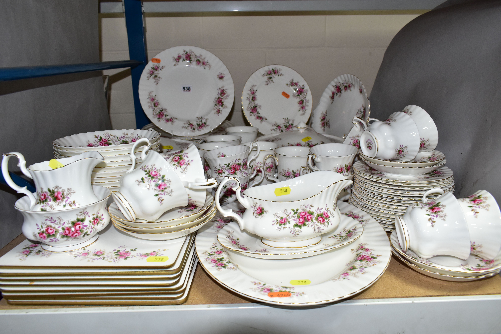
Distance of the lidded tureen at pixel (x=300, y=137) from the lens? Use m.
0.994 m

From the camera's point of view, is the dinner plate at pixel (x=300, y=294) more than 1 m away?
No

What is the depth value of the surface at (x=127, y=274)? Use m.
0.581 m

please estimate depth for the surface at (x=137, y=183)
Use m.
0.640 m

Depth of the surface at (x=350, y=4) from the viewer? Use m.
1.046 m

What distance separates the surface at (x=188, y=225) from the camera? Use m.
0.640 m

